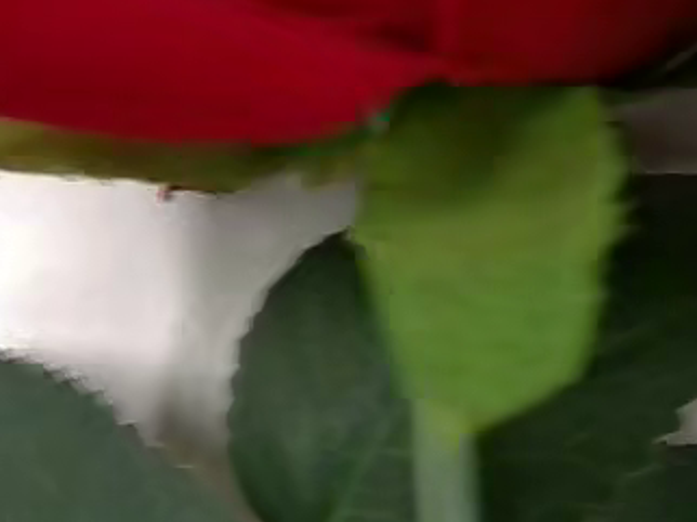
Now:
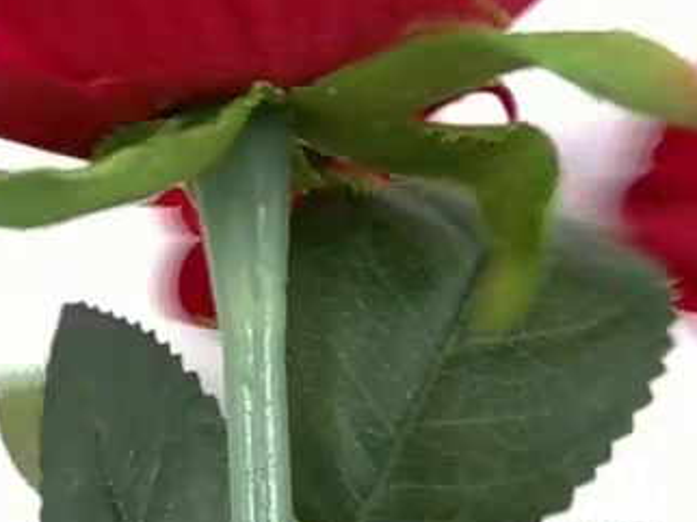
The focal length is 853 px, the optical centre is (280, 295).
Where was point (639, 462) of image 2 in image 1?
out of view
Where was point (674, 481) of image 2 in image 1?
out of view
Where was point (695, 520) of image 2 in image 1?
out of view
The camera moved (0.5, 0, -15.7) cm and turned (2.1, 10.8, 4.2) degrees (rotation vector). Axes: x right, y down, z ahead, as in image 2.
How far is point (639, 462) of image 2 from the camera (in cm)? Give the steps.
In image 1: out of view, so can't triangulate
Depth by eye: about 27.7 cm
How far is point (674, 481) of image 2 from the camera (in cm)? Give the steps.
In image 1: out of view, so can't triangulate
Depth by eye: about 28.0 cm
